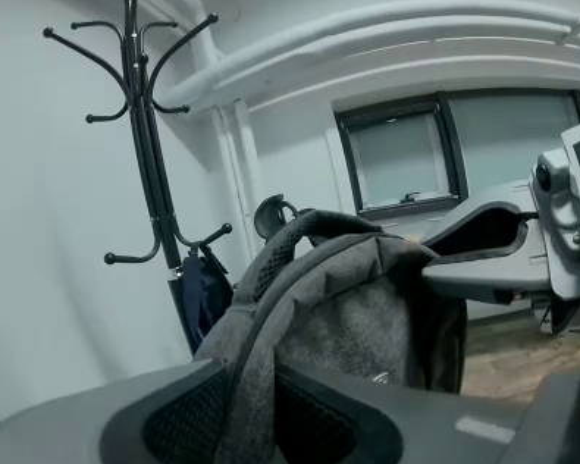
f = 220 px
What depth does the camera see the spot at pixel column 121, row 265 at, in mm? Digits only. 936
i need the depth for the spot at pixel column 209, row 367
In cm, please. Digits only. 7.6
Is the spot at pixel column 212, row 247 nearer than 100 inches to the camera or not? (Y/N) Y
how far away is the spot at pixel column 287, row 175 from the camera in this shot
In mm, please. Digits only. 1826
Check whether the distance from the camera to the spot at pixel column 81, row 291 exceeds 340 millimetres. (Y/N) Y
